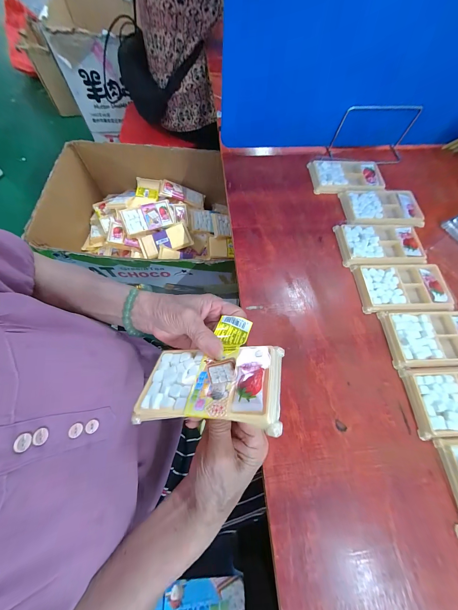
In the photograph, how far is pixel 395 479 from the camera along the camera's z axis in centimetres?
24.8

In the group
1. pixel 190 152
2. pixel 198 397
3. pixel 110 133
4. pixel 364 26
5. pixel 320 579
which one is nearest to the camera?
pixel 198 397

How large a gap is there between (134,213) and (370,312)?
59.8 centimetres

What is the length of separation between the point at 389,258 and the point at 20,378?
18.69 inches

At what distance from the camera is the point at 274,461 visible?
248 millimetres

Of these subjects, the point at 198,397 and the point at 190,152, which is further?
the point at 190,152

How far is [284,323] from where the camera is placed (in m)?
0.31

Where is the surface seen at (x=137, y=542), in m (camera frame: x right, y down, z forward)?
(-0.086, 0.225, 0.212)

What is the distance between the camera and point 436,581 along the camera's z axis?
0.22 meters

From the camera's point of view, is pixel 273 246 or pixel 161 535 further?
pixel 273 246

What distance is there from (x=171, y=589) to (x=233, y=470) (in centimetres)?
44.4

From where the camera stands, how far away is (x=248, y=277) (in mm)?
335

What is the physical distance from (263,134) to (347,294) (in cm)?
45.6

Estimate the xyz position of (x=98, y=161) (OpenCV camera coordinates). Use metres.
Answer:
(-0.382, -0.421, 0.656)

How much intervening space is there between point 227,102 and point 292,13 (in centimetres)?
20.5

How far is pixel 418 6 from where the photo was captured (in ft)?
1.04

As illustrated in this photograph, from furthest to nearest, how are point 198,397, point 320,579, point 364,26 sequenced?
point 364,26, point 320,579, point 198,397

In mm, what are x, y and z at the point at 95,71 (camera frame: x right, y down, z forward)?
(-498, -870, 831)

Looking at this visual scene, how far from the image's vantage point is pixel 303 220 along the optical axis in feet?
1.29

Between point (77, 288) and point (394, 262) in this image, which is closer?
point (77, 288)

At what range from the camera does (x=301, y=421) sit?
26.7 centimetres

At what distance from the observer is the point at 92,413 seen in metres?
0.23

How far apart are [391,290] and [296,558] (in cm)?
34.2
